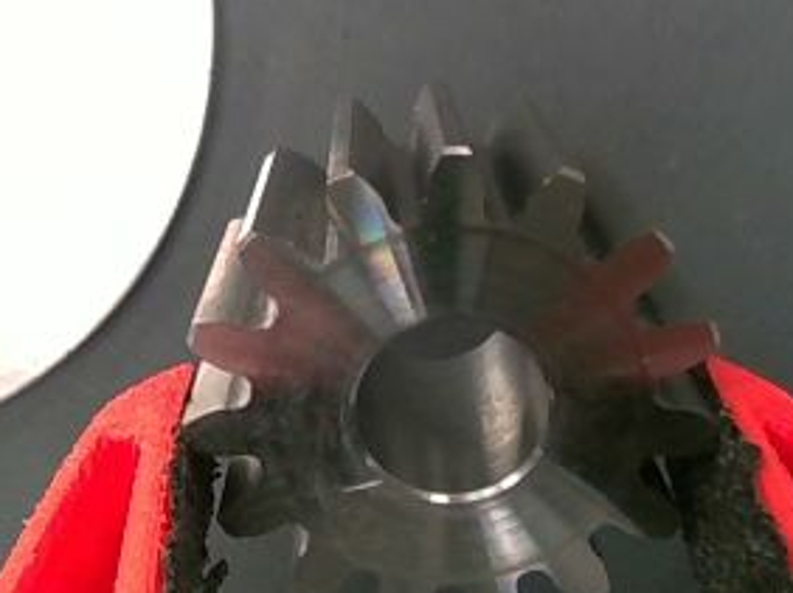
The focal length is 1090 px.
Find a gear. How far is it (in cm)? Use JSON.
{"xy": [440, 394], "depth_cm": 9.3}
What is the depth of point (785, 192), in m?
0.174
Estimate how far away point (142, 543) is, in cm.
7.2
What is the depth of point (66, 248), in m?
0.169
